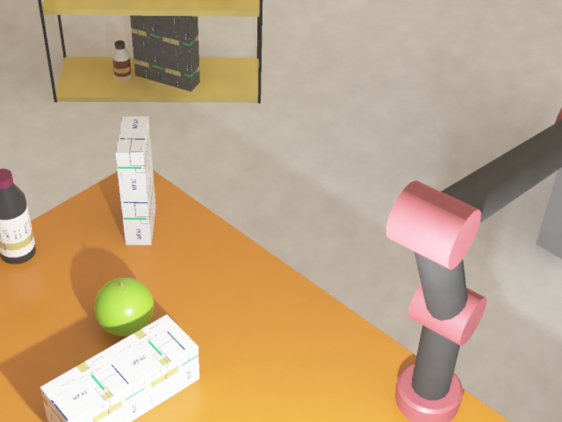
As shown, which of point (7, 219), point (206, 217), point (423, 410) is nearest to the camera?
point (423, 410)

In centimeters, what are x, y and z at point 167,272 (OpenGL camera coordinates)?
(-17.0, -9.1, -141.8)

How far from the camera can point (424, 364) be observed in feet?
3.87

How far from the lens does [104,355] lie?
121.0 centimetres

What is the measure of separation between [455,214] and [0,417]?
66.8cm

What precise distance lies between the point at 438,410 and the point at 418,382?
43 mm

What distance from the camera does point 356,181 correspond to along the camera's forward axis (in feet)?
8.34

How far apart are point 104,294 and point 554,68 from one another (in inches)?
82.39

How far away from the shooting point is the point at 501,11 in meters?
3.22

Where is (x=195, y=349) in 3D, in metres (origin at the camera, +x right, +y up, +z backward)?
(-0.111, -0.179, -1.228)

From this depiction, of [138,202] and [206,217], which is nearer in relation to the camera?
[138,202]

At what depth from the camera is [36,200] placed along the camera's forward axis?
2.45 m

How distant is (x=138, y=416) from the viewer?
1224 mm

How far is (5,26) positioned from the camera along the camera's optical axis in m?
3.06

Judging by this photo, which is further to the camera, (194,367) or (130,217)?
(130,217)

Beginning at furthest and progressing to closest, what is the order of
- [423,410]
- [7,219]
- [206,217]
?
[206,217], [7,219], [423,410]

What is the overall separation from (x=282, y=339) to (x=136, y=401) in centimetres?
23.2

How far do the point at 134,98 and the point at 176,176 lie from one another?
36.2cm

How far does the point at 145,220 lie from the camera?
4.669 feet

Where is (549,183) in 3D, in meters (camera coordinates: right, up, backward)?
(0.726, 0.075, -2.561)

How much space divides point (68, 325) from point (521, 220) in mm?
1451

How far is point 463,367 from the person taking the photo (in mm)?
2089
